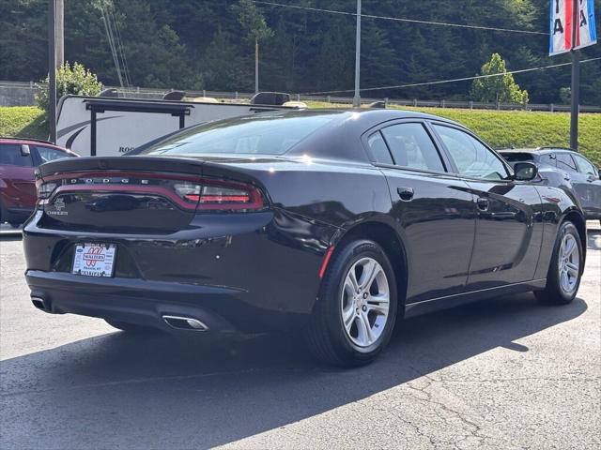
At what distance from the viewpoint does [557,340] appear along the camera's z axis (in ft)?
17.7

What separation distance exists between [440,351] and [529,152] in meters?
8.78

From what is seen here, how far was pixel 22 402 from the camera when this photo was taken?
3.84 metres

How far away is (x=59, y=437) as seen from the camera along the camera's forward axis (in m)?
3.36

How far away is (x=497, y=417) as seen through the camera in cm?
370

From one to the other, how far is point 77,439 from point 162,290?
0.84 m

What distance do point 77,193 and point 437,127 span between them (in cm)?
262

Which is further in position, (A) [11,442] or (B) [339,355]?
(B) [339,355]

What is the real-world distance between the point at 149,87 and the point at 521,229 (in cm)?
6928

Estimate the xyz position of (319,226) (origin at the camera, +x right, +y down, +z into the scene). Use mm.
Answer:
(104, 8, 4102)

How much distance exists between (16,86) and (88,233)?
162 ft

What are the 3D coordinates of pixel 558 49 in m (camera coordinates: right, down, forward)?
(7.02, -4.80, 20.77)

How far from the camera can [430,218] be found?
16.1 ft

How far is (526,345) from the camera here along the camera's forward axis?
522 cm

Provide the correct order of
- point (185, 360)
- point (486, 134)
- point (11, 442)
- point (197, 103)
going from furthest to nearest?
point (486, 134) > point (197, 103) > point (185, 360) > point (11, 442)

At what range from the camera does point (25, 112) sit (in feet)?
123

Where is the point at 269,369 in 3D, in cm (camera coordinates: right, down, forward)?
(-18, 85, 446)

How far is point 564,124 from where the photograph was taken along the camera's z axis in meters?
41.0

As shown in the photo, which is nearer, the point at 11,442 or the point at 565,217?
the point at 11,442

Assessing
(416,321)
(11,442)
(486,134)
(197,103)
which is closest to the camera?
(11,442)

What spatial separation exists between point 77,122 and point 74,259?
48.6ft

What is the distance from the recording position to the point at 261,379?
4277mm

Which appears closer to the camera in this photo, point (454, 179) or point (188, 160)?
point (188, 160)
